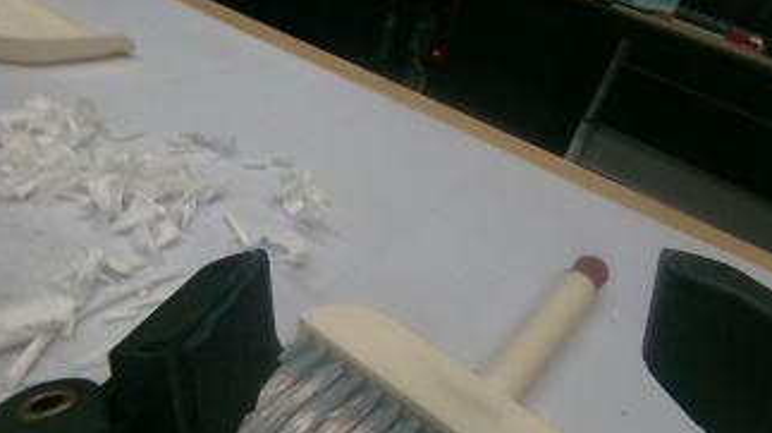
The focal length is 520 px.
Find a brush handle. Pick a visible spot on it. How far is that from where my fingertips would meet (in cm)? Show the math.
Where the fingertips would meet: at (460, 295), depth ~ 11.2 cm
Brush handle: at (527, 352), depth ~ 26.4 cm
Ahead = object depth - fingertip depth = 26.4 - 11.2 = 15.2 cm
Right of the fingertips ~ 4.6 cm
Down from the fingertips ~ 3.8 cm
Distance = sqrt(ahead**2 + right**2 + down**2) = sqrt(15.2**2 + 4.6**2 + 3.8**2) = 16.3 cm
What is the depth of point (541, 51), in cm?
171.2
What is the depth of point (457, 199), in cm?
37.8
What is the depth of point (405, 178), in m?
0.384
